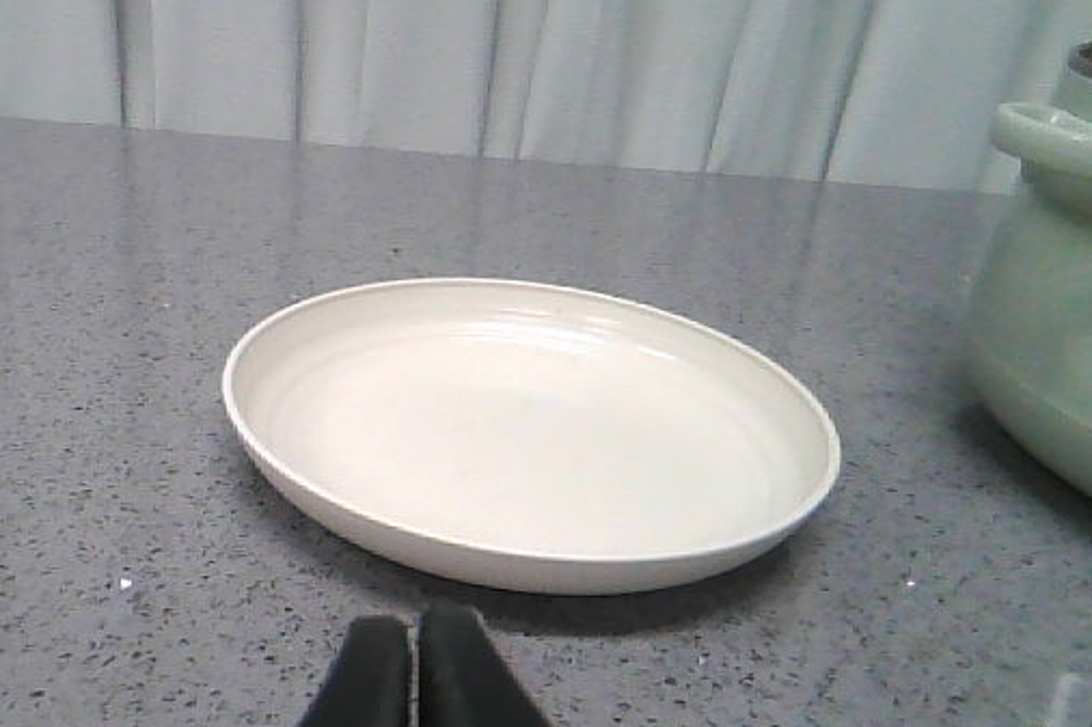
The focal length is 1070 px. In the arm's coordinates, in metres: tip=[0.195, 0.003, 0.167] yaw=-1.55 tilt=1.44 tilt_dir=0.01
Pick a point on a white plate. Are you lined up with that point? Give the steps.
White plate: at (529, 428)
Where the gripper would land if it went straight down: below the image
Gap right in the image ≈ 0.055 m
Gap up in the image ≈ 0.230 m
Image right, in the arm's axes = (cos(yaw), sin(yaw)) = (cos(-1.55), sin(-1.55)) = (0.021, -1.000)
Image up, in the arm's axes = (-sin(yaw), cos(yaw)) = (1.000, 0.021)
Move = gap right × image right + gap up × image up = 0.055 × (0.021, -1.000) + 0.230 × (1.000, 0.021) = (0.231, -0.050) m
Target = tip + move = (0.195, 0.003) + (0.231, -0.050) = (0.426, -0.047) m
Distance to move = √(0.231² + (-0.050)²) = 0.236 m
Lined up (within 0.02 m)? 0.236 ≥ 0.02, so no
